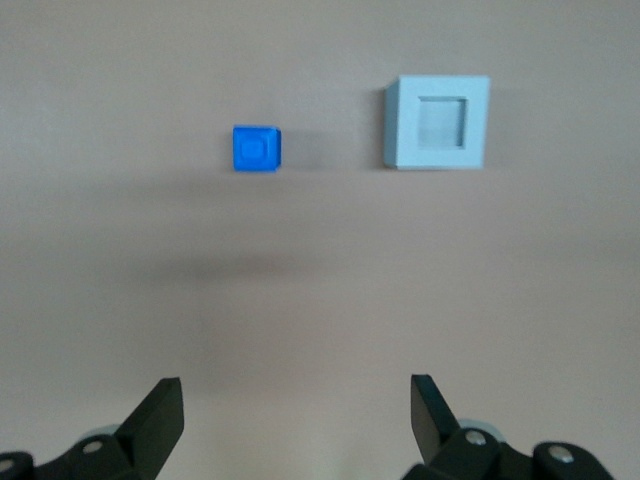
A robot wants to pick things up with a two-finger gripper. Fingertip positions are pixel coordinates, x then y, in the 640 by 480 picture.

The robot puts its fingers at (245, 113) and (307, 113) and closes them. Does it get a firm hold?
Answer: No

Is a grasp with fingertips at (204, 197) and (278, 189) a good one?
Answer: No

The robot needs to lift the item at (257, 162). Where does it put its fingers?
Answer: [[227, 150], [288, 149]]

